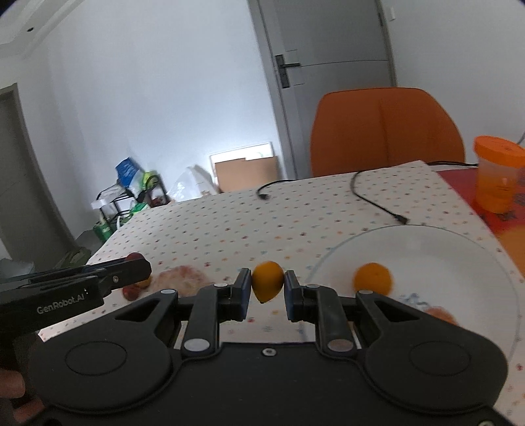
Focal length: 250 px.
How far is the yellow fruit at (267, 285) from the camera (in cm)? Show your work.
Real size ≈ 2.3 cm
Edges: (267, 261), (267, 301)
Apparent size = 301 - 261 = 40 px
Depth = focal length × real size / apparent size = 250 × 2.3 / 40 = 14.4 cm
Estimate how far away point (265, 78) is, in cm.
143.0
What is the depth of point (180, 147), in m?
1.72
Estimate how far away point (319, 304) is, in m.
0.08
